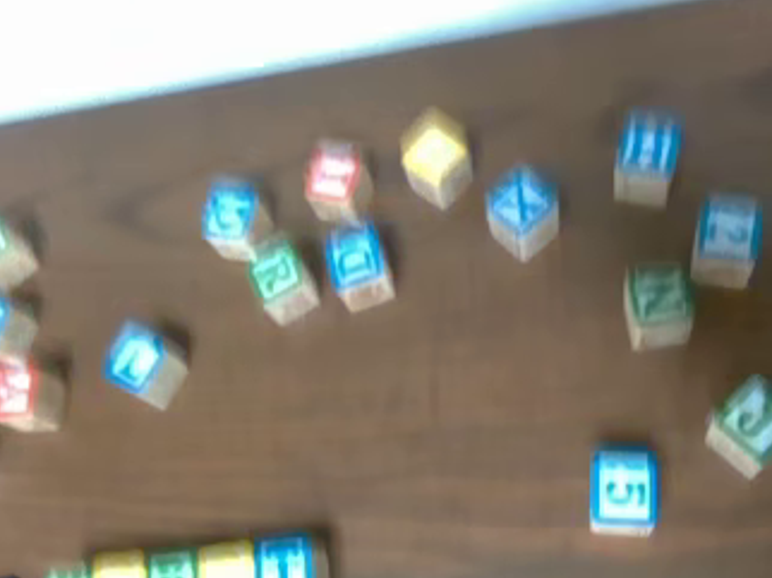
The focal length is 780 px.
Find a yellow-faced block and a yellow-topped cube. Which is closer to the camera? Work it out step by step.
Yellow-faced block: pixel (228, 569), depth ≈ 39.8 cm
Yellow-topped cube: pixel (435, 157), depth ≈ 46.6 cm
Depths: 39.8 < 46.6
Answer: yellow-faced block
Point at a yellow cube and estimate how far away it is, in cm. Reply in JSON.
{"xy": [116, 564], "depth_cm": 41.2}
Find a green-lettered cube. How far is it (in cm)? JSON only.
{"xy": [756, 425], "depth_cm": 37.0}
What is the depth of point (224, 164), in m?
0.534
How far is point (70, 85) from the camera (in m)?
0.566
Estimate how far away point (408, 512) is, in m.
0.420
